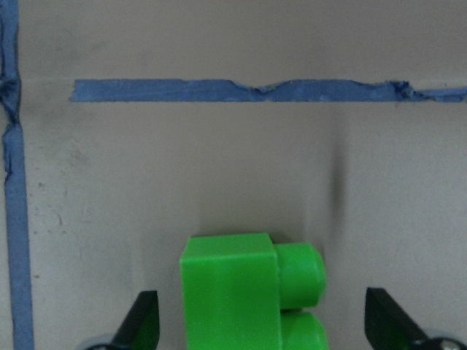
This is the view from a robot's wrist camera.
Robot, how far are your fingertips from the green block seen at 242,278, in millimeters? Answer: 36 millimeters.
